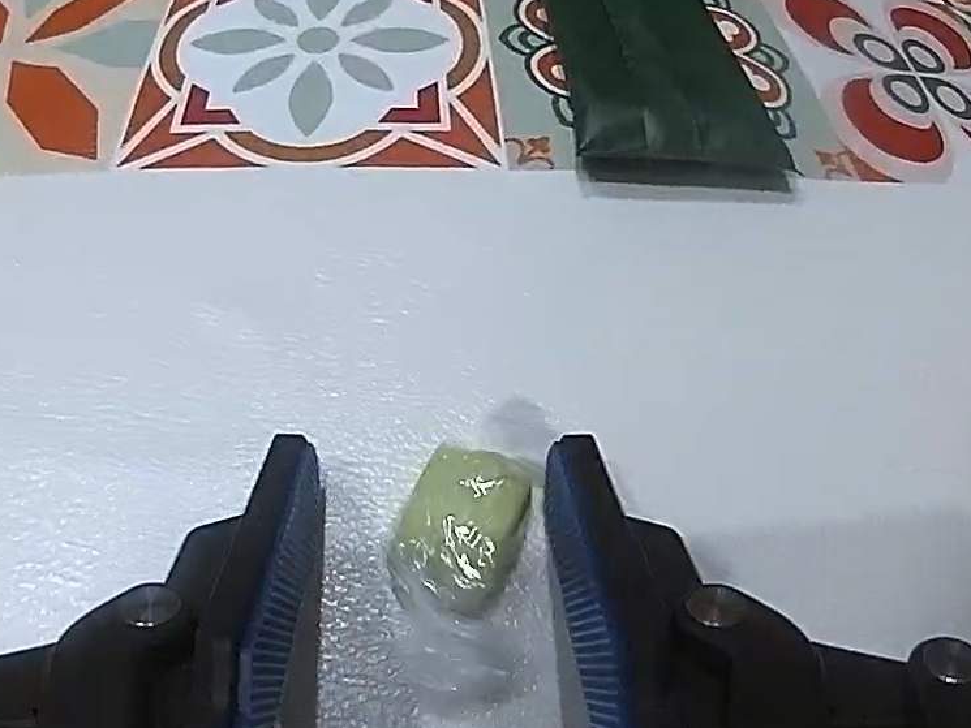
**Question:** If I flick the dark green packet @ (661, 100) sideways toward whichever left-or-right border of the image is farthest, does it go left or right?
**Answer:** left

**Question:** A tool is carried from the dark green packet @ (661, 100) straight over to the light green candy packet @ (465, 512). Does it head left or right in the picture?
**Answer:** left

**Question:** Someone ordered these by distance from the lens, farthest first: the light green candy packet @ (465, 512), then the dark green packet @ (661, 100). Is that correct or wrong?
**Answer:** wrong

